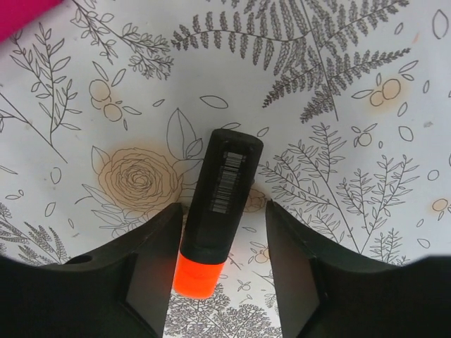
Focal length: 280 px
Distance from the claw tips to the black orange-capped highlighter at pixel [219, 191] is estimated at 21 millimetres.
